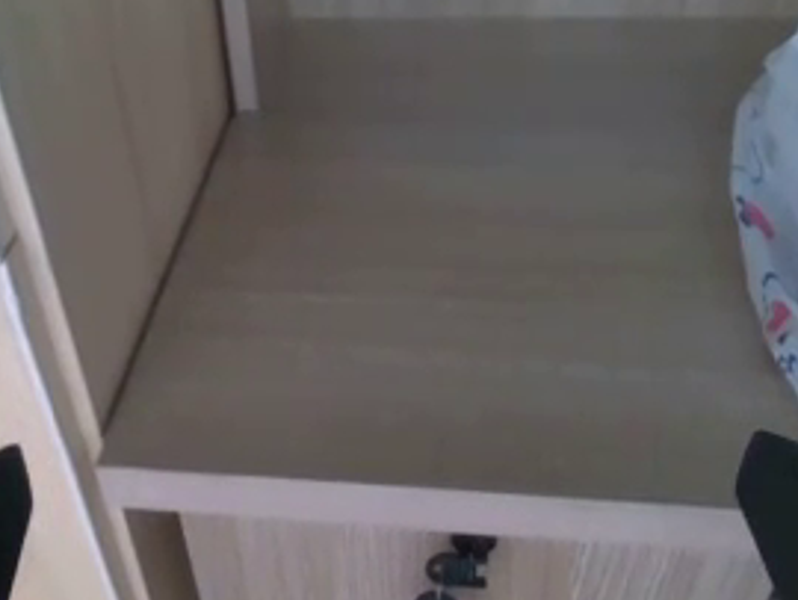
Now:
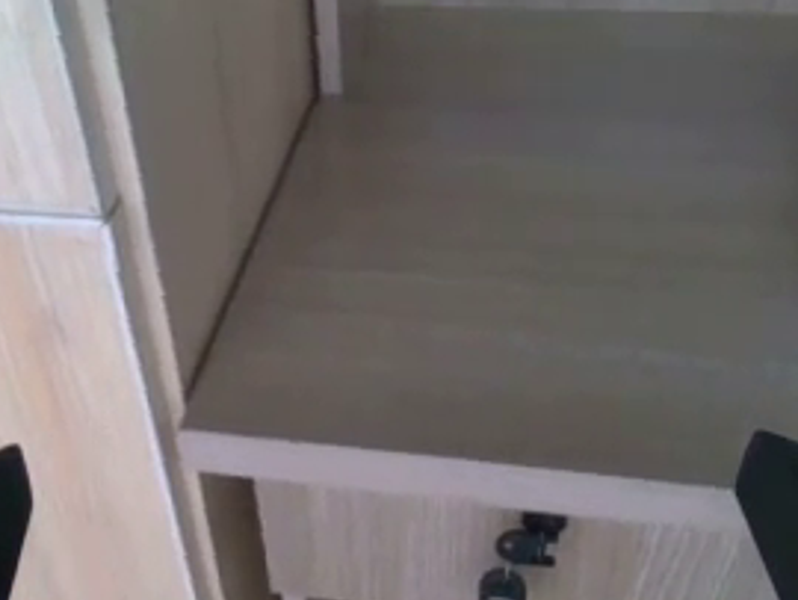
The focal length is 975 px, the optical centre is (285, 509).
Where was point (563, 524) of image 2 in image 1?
[492, 545]
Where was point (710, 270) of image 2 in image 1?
[630, 279]
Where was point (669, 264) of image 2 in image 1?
[589, 274]
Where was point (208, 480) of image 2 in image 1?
[133, 515]
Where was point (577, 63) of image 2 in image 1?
[494, 72]
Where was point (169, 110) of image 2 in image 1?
[66, 141]
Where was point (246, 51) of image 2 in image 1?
[151, 74]
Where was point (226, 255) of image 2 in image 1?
[139, 283]
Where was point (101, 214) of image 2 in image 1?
out of view
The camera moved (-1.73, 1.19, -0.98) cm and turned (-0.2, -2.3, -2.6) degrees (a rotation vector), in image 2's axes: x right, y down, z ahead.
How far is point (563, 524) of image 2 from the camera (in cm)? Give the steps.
Same point in image 1: (492, 545)
Lens distortion: small
Without the rotation = (492, 545) rotated by (0.2, 2.3, 2.6) degrees = (531, 552)
Disparity in x = 531 - 563 = -32 px
Pixels from centre = 531 - 285 = 246 px
Depth = (focal length * move right - pixels from centre * move ahead) / disparity = (975 * (-1.73) - 246 * (-0.98)) / (-32) = (-1686.75 - (-241.08)) / (-32) = -1445.67 / (-32) = 45.2 cm
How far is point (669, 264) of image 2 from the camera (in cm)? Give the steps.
Same point in image 1: (589, 274)
Lens distortion: small
Without the rotation = (589, 274) rotated by (0.2, 2.3, 2.6) degrees = (643, 282)
Disparity in x = 643 - 669 = -26 px
Pixels from centre = 643 - 285 = 358 px
Depth = (focal length * move right - pixels from centre * move ahead) / disparity = (975 * (-1.73) - 358 * (-0.98)) / (-26) = (-1686.75 - (-350.84)) / (-26) = -1335.91 / (-26) = 51.4 cm
